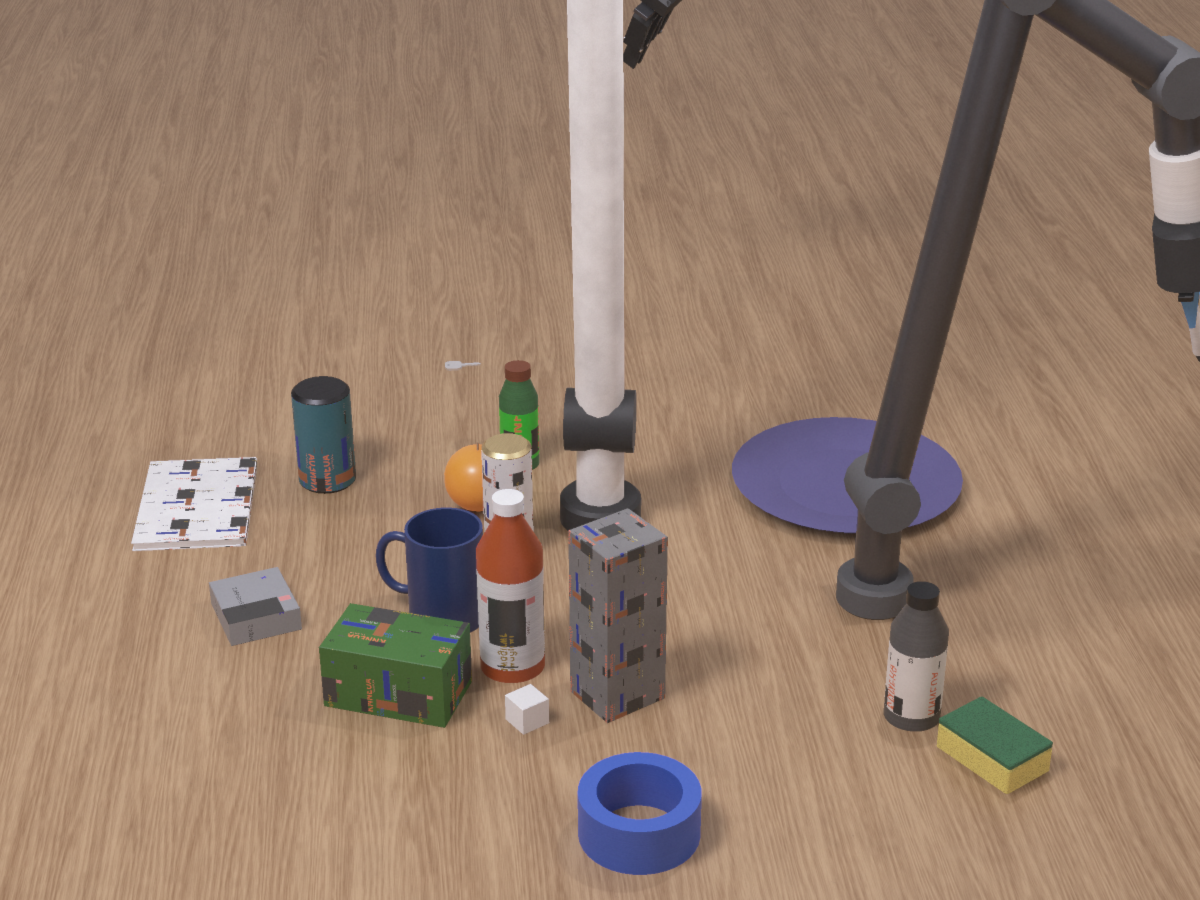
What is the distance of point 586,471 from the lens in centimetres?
215.8

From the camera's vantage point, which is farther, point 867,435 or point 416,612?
point 867,435

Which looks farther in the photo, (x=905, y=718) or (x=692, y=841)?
(x=905, y=718)

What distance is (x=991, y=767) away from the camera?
1.802 m

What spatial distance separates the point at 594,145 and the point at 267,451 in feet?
2.129

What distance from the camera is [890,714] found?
74.27 inches

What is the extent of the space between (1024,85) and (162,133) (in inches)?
58.79

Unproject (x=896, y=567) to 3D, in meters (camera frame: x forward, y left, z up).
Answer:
(2.038, -0.306, -0.121)

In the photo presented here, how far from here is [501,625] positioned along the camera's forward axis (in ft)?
6.288

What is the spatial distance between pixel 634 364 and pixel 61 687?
90.1cm

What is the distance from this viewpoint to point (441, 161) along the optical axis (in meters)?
3.172

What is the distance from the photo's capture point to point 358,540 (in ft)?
7.152

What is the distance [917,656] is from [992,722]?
93 mm

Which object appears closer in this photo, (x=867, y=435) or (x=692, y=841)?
(x=692, y=841)

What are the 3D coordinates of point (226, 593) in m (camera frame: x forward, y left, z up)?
(2.039, 0.385, -0.148)

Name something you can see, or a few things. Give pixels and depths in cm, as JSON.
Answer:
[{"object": "bottle", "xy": [510, 594], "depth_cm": 189.8}, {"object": "plate", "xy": [816, 465], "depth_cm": 231.3}]

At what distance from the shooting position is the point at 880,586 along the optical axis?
2.034m

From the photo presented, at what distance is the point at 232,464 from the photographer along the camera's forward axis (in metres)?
2.306
